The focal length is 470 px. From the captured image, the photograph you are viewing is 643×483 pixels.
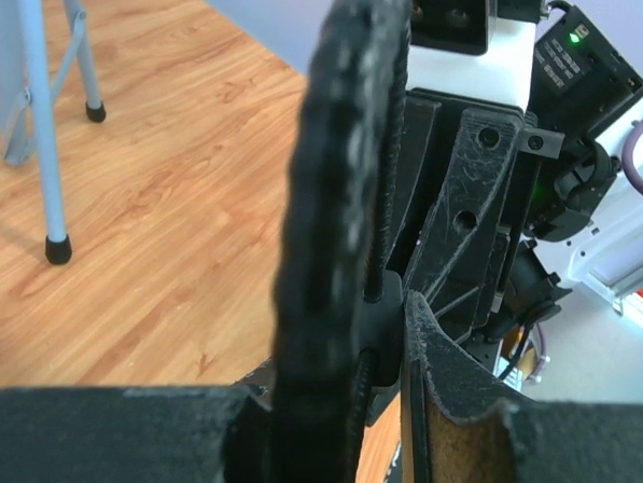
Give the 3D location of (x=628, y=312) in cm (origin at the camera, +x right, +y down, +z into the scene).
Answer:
(56.1, 13.0, 78.5)

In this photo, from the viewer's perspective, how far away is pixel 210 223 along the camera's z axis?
541mm

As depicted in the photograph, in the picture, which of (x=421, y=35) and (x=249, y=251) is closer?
(x=421, y=35)

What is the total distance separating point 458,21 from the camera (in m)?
0.173

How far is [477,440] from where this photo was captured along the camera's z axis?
41 millimetres

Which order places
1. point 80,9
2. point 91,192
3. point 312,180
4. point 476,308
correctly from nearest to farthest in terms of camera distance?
1. point 312,180
2. point 476,308
3. point 80,9
4. point 91,192

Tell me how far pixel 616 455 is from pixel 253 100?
723mm

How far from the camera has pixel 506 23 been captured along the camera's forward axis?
17.2cm

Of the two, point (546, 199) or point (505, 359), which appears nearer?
point (546, 199)

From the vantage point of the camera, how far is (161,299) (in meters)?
0.466

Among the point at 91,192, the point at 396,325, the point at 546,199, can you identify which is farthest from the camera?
the point at 91,192

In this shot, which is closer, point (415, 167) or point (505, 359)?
point (415, 167)

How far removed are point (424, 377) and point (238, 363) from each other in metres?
0.400

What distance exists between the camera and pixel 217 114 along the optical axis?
655 millimetres

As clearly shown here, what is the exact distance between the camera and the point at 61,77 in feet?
1.480

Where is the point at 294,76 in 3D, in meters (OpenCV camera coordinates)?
(-0.043, -0.277, 0.792)

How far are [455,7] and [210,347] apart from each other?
1.230 feet

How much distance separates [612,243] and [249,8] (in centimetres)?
71.9

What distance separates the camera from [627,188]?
428mm

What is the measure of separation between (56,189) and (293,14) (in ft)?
1.858

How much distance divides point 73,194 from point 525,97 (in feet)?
1.500

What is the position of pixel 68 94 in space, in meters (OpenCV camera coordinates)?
(-0.288, -0.169, 0.573)

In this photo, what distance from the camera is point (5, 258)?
0.435 m
